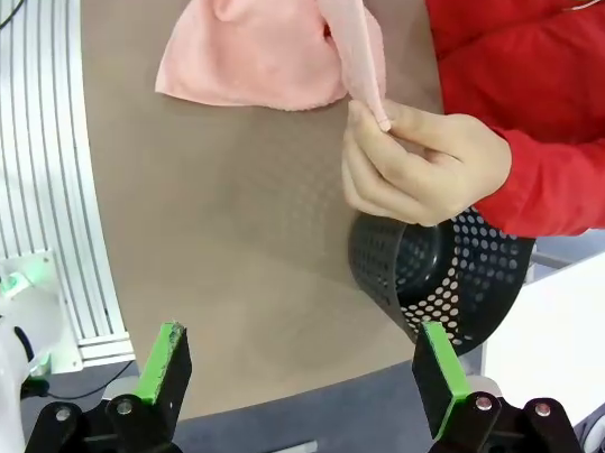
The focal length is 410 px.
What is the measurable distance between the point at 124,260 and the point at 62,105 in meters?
0.326

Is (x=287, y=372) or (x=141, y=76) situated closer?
(x=141, y=76)

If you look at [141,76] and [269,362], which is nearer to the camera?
[141,76]

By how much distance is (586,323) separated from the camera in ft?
3.103

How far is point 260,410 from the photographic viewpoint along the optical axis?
66.12 inches

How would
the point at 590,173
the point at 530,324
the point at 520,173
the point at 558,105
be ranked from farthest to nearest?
1. the point at 530,324
2. the point at 558,105
3. the point at 590,173
4. the point at 520,173

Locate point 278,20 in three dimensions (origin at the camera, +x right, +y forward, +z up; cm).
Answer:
(-3.2, 53.0, 29.5)

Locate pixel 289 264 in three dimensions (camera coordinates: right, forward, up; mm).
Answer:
(-21, 649, -60)

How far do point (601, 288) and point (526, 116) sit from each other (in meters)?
0.750

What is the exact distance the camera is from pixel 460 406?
3.62 inches

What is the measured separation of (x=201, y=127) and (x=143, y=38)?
169mm

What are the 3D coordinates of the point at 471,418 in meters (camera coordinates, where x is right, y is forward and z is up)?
(0.042, 0.086, -0.047)

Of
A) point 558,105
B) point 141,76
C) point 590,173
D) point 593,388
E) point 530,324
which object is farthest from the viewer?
point 593,388

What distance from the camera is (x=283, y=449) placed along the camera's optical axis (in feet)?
5.694

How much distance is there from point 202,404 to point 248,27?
0.619 metres

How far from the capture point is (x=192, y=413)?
0.636 metres

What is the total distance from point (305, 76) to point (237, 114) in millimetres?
121

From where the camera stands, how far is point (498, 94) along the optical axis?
1.865 feet

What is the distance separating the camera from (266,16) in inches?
21.13

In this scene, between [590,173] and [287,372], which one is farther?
[287,372]

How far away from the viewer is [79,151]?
0.652 m

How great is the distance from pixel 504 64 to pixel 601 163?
9.99 inches

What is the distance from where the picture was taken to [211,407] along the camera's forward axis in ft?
2.112
